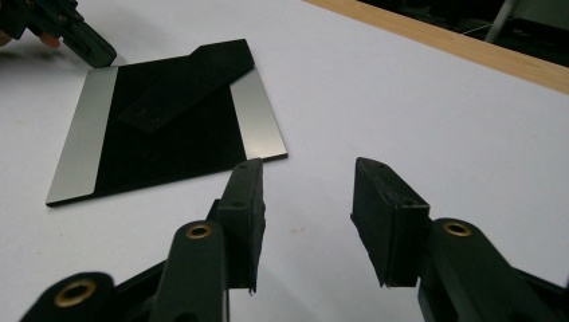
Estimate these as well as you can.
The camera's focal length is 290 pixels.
Input: Is the separation between the plate at <167, 128> and the camera under 3.8in?
Output: No
Input: Which object, point <89, 246> or the smaller black strip at <181, 85>, has more distance to the camera?
Output: The smaller black strip at <181, 85>
Input: From the camera, how far is point <345, 87>?
Output: Approx. 10.3in
Input: What is the true 3D distance from point <248, 239> to the plate at <167, 128>?
Output: Approx. 7.2in
Input: Could you estimate how far point <314, 61> is from the camera?
Output: Approx. 11.5in
Input: Does point <87, 175> lie farther from the camera than point <261, 44>?
Output: No
Input: I need to know if point <81, 71> is closer than 20in to the camera.
Output: Yes
Input: How far from the camera would you say point <248, 239> is?
Output: Approx. 2.8in
